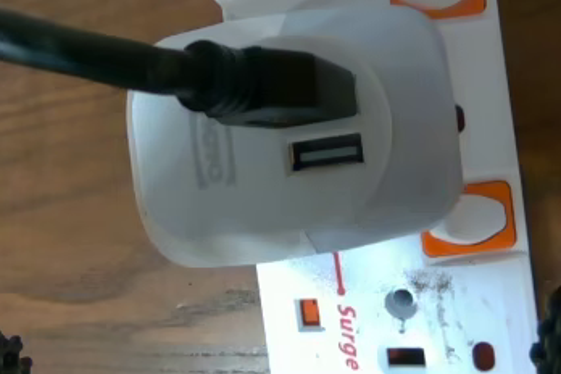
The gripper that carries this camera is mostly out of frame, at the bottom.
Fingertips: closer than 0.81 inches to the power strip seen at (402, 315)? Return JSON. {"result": false}
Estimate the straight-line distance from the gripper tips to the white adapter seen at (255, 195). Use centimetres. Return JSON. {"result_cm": 3.0}
